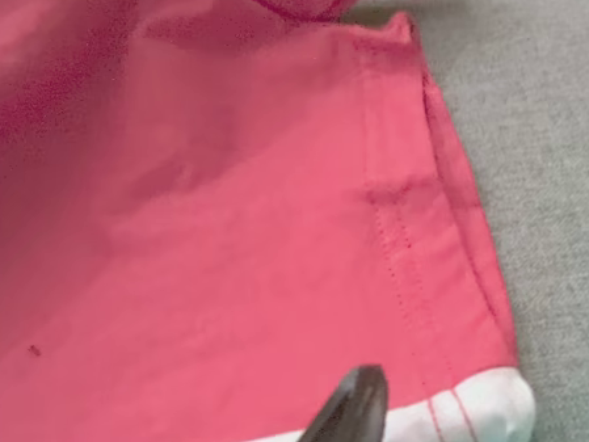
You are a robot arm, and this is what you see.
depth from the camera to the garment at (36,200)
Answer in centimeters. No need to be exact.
about 19 centimeters
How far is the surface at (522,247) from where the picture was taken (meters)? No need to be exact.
about 0.15 meters
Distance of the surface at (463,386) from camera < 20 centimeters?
yes
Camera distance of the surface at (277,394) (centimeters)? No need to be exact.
about 13 centimeters
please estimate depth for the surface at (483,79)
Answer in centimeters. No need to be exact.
about 20 centimeters
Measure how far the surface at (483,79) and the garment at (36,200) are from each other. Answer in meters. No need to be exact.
about 0.12 meters
